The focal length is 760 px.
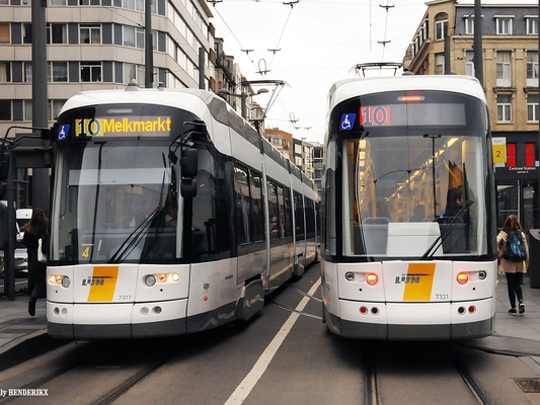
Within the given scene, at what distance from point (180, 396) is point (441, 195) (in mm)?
3685

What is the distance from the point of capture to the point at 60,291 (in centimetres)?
895

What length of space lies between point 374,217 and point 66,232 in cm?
365

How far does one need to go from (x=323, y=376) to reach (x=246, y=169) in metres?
5.06

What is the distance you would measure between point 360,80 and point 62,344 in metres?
5.47

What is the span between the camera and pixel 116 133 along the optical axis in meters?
9.32

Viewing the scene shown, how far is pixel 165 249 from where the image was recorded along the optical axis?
899 centimetres

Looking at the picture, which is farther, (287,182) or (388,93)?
(287,182)

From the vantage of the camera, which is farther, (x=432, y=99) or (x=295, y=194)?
(x=295, y=194)

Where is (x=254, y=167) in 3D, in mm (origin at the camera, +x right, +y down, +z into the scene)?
(-271, -624, 13587)

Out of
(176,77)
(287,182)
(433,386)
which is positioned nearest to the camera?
(433,386)

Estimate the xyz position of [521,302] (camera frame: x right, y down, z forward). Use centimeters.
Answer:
(410, 163, 1241)

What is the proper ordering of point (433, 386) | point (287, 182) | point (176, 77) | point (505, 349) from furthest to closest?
point (176, 77) → point (287, 182) → point (505, 349) → point (433, 386)

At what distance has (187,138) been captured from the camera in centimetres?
935

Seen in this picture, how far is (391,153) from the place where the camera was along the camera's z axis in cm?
883

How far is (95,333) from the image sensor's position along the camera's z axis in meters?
8.69

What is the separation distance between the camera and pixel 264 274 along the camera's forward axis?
13938mm

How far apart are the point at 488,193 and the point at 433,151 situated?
0.80m

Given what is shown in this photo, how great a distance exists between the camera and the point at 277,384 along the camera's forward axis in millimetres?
7789

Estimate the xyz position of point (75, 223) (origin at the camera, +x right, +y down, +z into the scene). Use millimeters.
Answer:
(-2317, 247, 9075)

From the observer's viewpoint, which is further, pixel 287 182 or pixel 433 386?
pixel 287 182

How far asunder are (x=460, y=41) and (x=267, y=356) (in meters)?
49.2

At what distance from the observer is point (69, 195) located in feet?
30.1
